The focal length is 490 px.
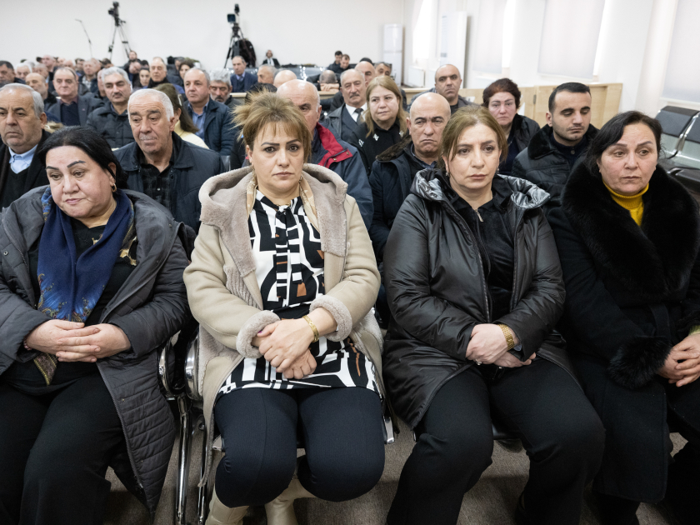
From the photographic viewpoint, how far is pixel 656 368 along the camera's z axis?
1414 millimetres

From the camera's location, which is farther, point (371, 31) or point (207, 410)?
point (371, 31)

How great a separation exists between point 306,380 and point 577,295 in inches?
35.8

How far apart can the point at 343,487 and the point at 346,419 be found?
6.7 inches

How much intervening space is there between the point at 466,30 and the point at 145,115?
849 centimetres

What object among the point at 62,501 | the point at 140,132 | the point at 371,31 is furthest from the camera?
the point at 371,31

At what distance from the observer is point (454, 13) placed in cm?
916

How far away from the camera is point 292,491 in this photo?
56.6 inches

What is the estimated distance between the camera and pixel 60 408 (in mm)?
1349

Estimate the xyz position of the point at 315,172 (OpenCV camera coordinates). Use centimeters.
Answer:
(-12, -31, 167)

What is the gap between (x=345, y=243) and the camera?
1.56 m

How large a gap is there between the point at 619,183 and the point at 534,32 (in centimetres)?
654

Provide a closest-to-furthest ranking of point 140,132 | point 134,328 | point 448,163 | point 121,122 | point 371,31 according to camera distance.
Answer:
point 134,328
point 448,163
point 140,132
point 121,122
point 371,31

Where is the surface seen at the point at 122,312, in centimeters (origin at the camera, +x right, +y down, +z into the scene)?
(-70, 15, 148)

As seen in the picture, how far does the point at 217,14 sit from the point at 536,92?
1093 cm

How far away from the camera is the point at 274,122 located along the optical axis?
60.4 inches

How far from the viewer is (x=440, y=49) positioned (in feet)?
34.3

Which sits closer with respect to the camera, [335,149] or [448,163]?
[448,163]

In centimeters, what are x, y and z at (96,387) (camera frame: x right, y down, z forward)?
(-75, 37, 141)

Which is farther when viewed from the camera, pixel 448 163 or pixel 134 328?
pixel 448 163

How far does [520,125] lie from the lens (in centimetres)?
350

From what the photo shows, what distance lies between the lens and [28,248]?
4.91 ft

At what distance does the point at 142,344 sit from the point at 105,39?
1516 cm
